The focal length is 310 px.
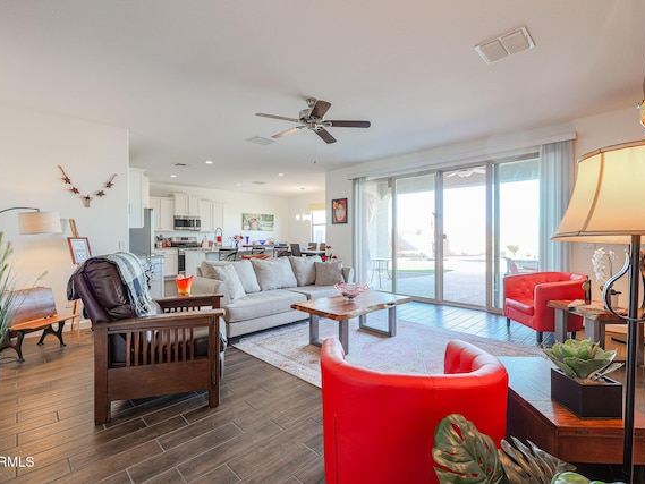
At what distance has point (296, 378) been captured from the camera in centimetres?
255

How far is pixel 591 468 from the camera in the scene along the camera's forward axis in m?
1.07

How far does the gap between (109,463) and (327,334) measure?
7.66 feet

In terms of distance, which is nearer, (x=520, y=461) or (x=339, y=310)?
(x=520, y=461)

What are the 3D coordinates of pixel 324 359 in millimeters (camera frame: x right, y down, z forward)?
(7, 450, 1185)

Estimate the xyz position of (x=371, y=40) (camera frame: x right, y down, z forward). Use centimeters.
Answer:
(36, -151, 234)

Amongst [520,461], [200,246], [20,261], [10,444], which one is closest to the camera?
[520,461]

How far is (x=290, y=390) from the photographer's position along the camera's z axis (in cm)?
234

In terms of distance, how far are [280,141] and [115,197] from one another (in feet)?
7.98

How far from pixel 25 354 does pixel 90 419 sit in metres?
1.79

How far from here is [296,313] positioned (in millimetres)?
3996

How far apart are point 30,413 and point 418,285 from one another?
5.31 metres

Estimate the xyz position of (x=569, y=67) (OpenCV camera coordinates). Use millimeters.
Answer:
(2142, -1515, 2750)

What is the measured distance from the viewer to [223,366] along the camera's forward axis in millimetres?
2517

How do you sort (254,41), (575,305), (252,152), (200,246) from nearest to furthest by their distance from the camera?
1. (254,41)
2. (575,305)
3. (252,152)
4. (200,246)

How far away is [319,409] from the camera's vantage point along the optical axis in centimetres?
208

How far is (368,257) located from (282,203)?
18.8ft

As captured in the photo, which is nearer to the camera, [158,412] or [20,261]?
[158,412]

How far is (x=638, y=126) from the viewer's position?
3.58 metres

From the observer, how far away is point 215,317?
6.84 feet

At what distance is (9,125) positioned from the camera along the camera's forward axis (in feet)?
11.0

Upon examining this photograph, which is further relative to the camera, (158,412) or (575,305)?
(575,305)

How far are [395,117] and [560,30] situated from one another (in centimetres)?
181
